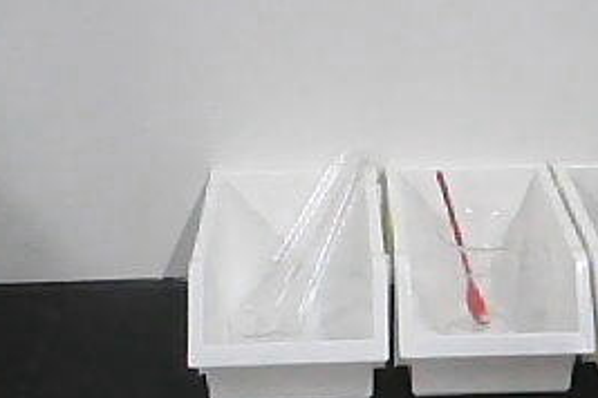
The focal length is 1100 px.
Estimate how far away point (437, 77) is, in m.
1.00
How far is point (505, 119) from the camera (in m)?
1.02
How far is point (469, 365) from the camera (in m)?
0.87
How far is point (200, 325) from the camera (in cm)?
84.9
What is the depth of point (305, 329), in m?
0.97
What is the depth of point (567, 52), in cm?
99.4
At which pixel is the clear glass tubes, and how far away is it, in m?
(299, 238), 1.034 m
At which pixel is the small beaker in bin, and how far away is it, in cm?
(480, 273), 99.7 cm
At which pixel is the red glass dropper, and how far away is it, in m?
(475, 296), 0.984 m
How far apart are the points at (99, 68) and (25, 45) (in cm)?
6.7
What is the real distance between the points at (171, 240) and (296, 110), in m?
0.18
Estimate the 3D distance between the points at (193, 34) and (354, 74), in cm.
14.7
